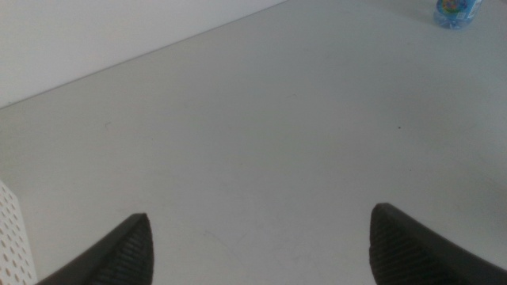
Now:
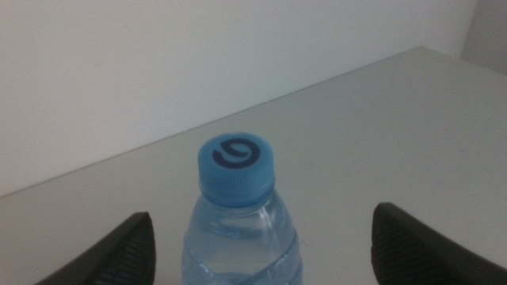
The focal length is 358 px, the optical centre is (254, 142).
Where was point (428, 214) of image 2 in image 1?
[374, 80]
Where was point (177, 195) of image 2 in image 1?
[221, 68]
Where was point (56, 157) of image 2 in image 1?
[143, 43]
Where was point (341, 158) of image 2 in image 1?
[328, 45]
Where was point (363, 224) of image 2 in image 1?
[333, 86]
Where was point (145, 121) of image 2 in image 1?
[196, 18]
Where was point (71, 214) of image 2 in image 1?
[160, 79]
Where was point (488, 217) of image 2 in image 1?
[411, 82]
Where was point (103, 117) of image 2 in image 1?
[170, 16]
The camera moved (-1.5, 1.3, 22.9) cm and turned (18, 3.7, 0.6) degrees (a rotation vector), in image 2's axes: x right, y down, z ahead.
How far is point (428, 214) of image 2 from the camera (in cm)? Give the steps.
Match in image 1: (374, 80)
Lens distortion: small
Corrected for the turn = (374, 80) rotated by (-18, -3.7, -0.6) degrees = (348, 192)
Parallax in x = 348 - 428 = -80 px
Pixels from centre = 348 - 254 = 94 px
Depth = (focal length * move right - pixels from centre * move ahead) / parallax = (358 * (-1.5) - 94 * 22.9) / (-80) = (-537 - 2152.6) / (-80) = -2689.6 / (-80) = 33.6 cm
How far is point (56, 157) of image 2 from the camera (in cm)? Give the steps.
Match in image 1: (143, 43)
Lens distortion: small
Corrected for the turn = (143, 43) rotated by (-18, -3.7, -0.6) degrees = (121, 158)
Parallax in x = 121 - 56 = 65 px
Pixels from centre = 121 - 254 = -133 px
Depth = (focal length * move right - pixels from centre * move ahead) / parallax = (358 * (-1.5) - (-133) * 22.9) / 65 = (-537 - (-3045.7)) / 65 = 2508.7 / 65 = 38.6 cm
